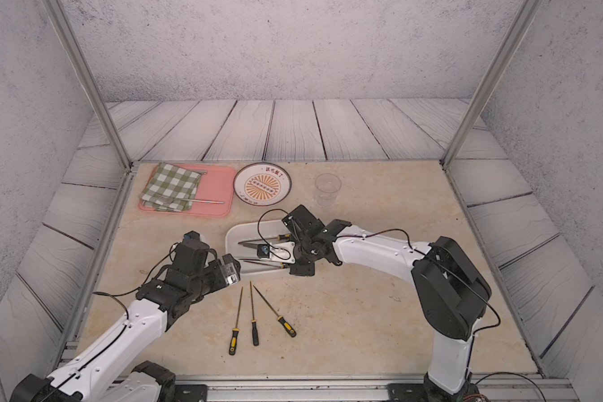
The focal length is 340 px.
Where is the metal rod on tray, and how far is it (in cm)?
(193, 200), 112.0 cm
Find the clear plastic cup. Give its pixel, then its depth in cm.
(327, 185), 110.7 cm
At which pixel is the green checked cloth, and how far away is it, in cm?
(169, 187), 114.5 cm
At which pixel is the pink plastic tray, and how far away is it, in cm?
(204, 189), 114.9 cm
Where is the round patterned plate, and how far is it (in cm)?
(261, 183), 116.9 cm
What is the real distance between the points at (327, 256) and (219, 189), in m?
0.56
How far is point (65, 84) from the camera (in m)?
0.92
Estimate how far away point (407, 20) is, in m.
0.90
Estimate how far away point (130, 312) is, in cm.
55.1
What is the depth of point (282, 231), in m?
1.02
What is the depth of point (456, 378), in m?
0.60
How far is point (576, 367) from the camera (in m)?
0.76
